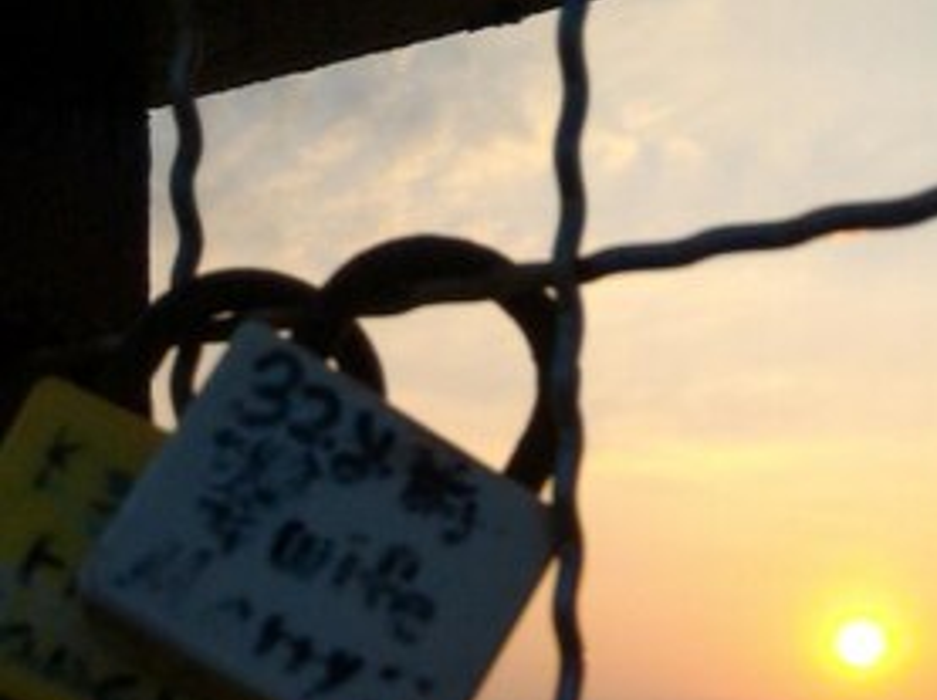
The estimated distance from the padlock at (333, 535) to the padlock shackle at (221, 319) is 1.4 inches.
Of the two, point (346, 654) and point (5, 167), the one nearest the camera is point (346, 654).
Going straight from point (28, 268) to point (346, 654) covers 4.1 inches.
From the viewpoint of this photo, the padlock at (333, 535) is 14.8 inches away.
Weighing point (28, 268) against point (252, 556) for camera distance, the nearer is point (252, 556).
